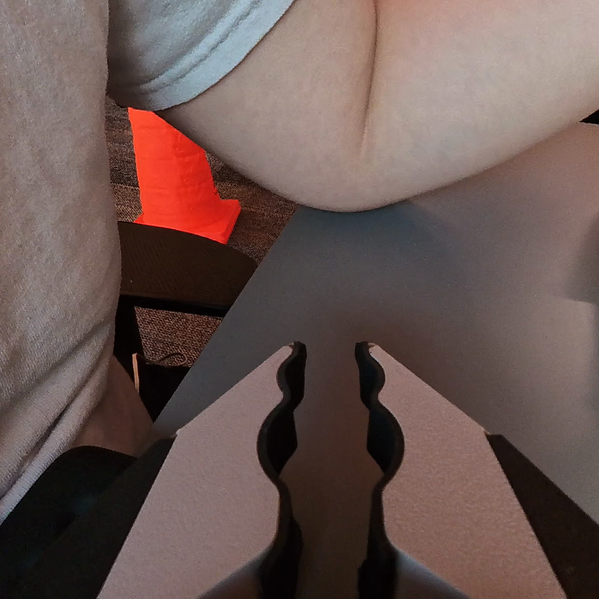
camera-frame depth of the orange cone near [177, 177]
Approximately 133.5 centimetres.
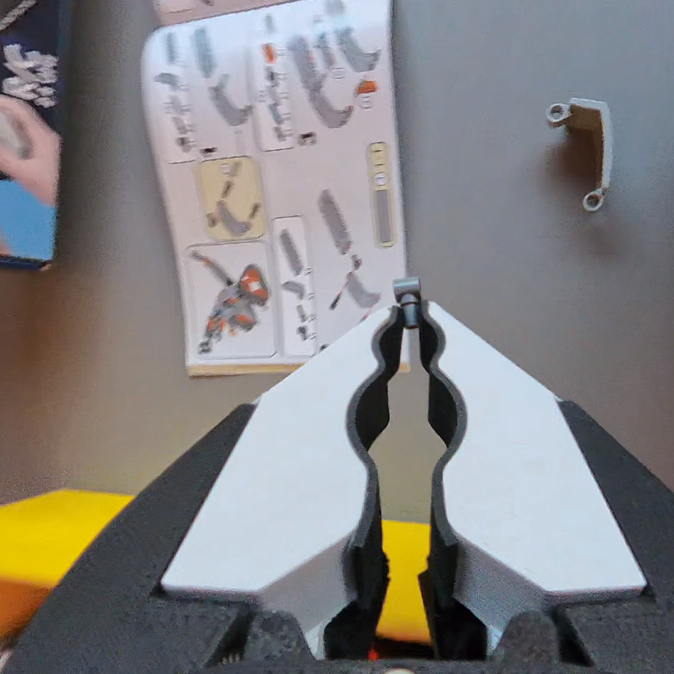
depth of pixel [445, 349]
Approximately 11.0 centimetres.
